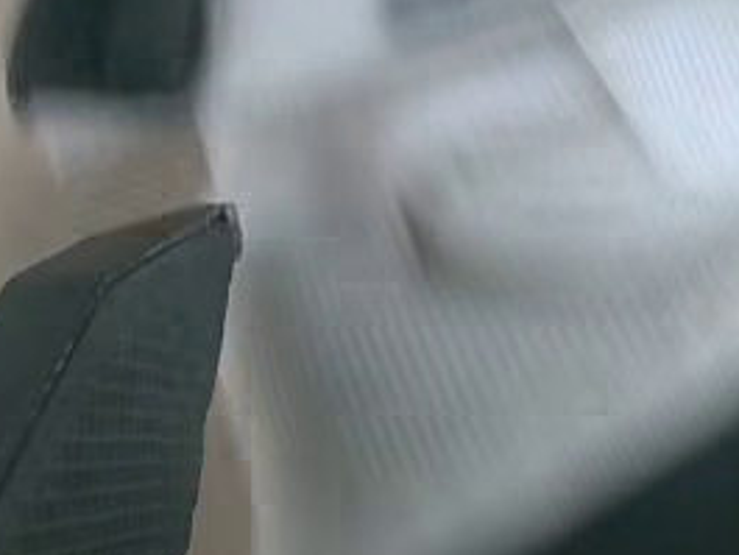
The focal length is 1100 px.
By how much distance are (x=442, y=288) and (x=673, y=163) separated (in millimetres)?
24

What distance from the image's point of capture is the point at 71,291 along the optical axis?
0.076 m

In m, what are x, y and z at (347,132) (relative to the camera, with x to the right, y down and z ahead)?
(-0.002, -0.014, 0.105)

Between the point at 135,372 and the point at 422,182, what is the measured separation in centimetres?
3.5

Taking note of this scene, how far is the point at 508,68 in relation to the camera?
9.9 centimetres

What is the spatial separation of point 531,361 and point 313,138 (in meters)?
0.030

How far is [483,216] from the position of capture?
0.328 feet

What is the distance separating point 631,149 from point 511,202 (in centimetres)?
1.2

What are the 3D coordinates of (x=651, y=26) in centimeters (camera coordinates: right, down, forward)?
(2.5, -2.3, 9.5)

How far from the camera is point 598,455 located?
0.095 meters

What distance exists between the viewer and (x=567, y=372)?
9.7 centimetres

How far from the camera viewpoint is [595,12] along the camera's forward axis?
0.096 m

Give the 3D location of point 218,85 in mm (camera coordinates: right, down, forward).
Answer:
(-14, -19, 107)

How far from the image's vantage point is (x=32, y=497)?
0.066 m

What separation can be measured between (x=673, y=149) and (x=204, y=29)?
4.7 cm

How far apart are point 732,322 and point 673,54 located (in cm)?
2.4

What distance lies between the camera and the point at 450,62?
0.330 feet

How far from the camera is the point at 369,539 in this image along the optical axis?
0.099 meters
